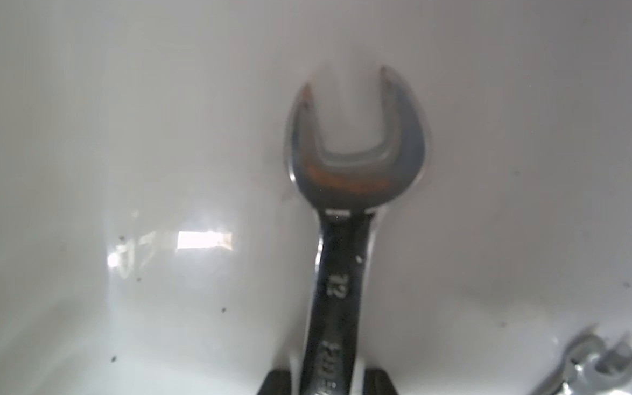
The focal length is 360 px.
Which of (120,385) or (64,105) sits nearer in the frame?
(64,105)

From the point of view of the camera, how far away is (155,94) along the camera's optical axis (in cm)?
6.6

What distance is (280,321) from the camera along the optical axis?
8.9 centimetres

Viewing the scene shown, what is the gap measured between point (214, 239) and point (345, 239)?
1.14 inches

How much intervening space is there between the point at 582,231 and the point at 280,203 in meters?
0.07

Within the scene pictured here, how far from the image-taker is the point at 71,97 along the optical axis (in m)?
0.07

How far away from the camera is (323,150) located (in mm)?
72

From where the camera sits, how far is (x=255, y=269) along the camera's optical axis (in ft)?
0.28

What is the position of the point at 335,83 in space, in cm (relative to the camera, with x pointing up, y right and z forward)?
(2.0, 0.4, 6.7)

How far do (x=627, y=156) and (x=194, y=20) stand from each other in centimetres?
8.5

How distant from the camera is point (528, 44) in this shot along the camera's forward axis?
0.06 metres

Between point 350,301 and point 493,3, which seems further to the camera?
point 350,301

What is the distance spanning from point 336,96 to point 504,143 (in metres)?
0.03

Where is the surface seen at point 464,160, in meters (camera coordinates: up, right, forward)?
(0.007, 0.030, 0.073)

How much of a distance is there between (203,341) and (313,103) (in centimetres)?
6.3

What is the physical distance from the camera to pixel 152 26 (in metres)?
0.06

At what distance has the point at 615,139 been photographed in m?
0.07

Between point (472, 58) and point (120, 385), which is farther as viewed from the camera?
point (120, 385)

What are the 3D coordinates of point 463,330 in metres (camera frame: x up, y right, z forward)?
(-0.030, 0.036, 0.090)

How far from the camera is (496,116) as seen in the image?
69mm

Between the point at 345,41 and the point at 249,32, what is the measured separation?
0.056 ft
